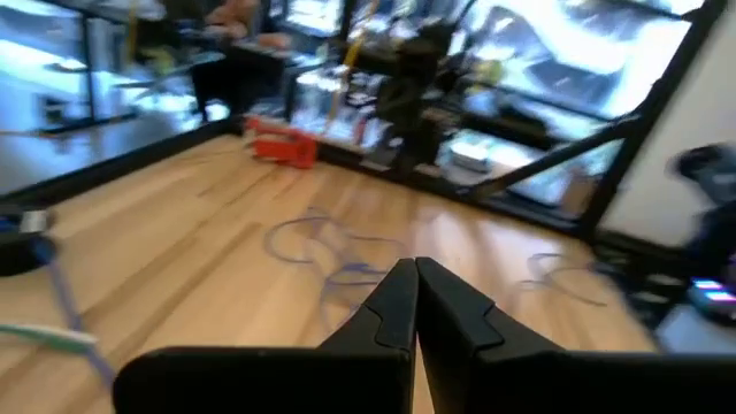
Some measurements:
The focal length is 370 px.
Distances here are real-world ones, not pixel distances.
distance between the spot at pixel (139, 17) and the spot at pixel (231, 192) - 2.09 m.
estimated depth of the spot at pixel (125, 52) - 3.09 m.
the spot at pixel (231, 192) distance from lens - 0.54 m.
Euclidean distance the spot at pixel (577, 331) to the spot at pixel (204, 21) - 2.43 m.
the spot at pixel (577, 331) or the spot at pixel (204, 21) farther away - The spot at pixel (204, 21).
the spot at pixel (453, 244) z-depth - 0.57 m.
